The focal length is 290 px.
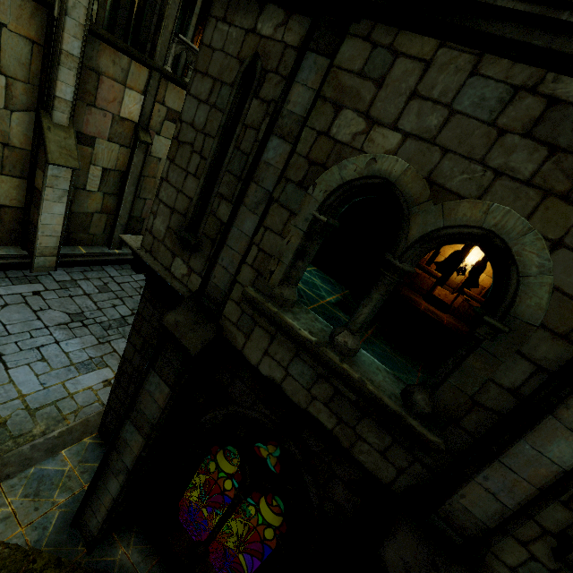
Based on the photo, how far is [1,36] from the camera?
7.97 m

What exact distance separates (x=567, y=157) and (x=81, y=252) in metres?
15.5

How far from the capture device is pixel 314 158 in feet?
10.3

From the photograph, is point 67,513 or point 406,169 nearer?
point 406,169

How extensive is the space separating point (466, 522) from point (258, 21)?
581 centimetres

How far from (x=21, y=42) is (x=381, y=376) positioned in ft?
42.6

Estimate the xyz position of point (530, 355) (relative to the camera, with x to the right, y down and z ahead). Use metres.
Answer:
(2.07, 0.59, 2.43)

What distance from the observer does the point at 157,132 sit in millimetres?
12797

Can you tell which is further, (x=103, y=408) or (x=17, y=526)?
(x=103, y=408)

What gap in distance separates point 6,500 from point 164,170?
22.7 feet

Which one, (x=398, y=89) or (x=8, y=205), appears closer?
(x=398, y=89)

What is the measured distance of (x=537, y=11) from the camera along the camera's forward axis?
2.05 m

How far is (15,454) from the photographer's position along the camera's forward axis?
6309mm

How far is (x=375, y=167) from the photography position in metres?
2.85

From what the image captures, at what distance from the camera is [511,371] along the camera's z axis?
8.24 ft

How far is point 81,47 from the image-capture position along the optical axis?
908 cm

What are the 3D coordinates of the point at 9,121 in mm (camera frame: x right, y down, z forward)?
(-8750, -5216, 9047)

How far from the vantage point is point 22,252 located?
11.1 metres

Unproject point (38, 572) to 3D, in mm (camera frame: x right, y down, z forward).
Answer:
(-4238, 4879, 4887)

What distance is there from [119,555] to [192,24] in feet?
64.3

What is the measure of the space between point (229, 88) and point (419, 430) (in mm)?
4567

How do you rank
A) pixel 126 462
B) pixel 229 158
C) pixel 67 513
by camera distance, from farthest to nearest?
pixel 67 513 → pixel 126 462 → pixel 229 158

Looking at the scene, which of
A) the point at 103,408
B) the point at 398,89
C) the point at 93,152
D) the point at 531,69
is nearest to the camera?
the point at 531,69
